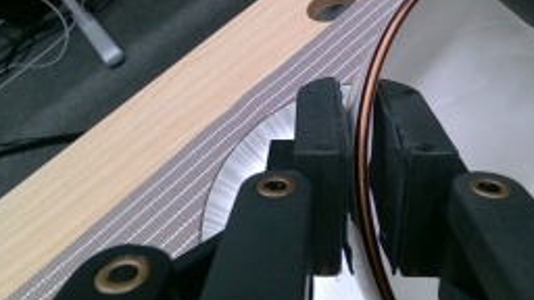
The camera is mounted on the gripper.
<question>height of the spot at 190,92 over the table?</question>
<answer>It's 0.0 centimeters up.</answer>
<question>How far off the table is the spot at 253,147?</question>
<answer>Its height is 1.6 centimeters.</answer>
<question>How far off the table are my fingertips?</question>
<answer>I'd estimate 15.0 centimeters.</answer>
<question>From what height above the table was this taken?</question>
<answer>It's 23.2 centimeters up.</answer>
